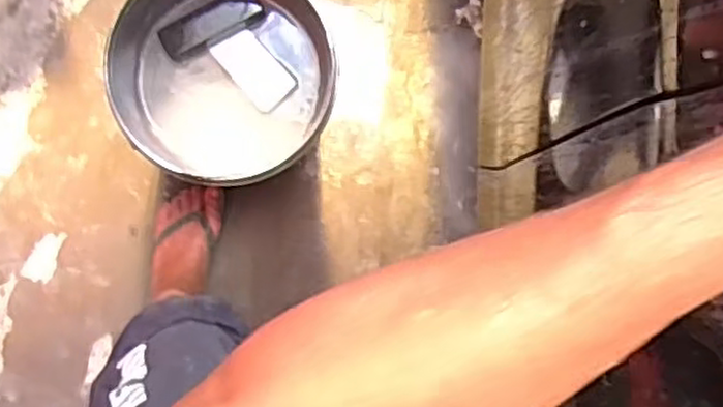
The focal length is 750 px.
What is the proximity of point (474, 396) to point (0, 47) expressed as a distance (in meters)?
1.18

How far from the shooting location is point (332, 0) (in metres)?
1.22

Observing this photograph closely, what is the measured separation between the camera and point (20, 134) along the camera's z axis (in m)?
1.22

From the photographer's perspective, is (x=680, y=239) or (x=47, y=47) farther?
(x=47, y=47)

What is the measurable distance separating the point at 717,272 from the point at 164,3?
915 mm

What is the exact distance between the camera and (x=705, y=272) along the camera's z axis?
0.797 feet

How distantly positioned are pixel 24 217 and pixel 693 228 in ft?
3.85

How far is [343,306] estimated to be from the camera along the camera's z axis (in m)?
0.27

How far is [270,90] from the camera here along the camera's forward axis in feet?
3.49

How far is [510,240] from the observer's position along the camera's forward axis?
265 mm

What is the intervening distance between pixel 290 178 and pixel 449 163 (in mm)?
268

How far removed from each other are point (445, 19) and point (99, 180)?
637 mm

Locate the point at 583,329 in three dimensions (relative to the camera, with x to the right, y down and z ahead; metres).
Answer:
(0.070, 0.039, 0.251)

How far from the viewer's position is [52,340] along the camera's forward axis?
4.034ft

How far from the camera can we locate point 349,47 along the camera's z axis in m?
1.22

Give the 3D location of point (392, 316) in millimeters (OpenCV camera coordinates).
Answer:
(10, 37, 259)

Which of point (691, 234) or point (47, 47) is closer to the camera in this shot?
point (691, 234)

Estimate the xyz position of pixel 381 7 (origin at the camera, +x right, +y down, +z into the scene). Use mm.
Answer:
(32, -331, 1252)

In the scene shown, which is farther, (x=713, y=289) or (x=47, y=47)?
(x=47, y=47)

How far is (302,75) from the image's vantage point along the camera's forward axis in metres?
1.07

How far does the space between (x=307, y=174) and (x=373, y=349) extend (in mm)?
1026
